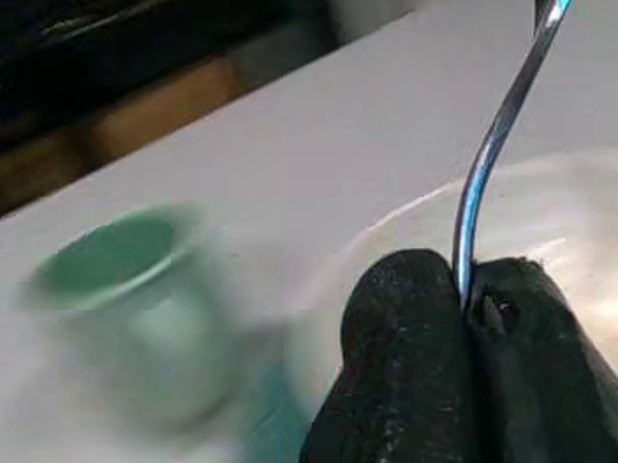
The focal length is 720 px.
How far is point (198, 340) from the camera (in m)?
0.30
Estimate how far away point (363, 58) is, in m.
0.81
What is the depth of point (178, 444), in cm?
30.6
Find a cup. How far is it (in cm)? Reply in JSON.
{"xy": [127, 296], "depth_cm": 27.8}
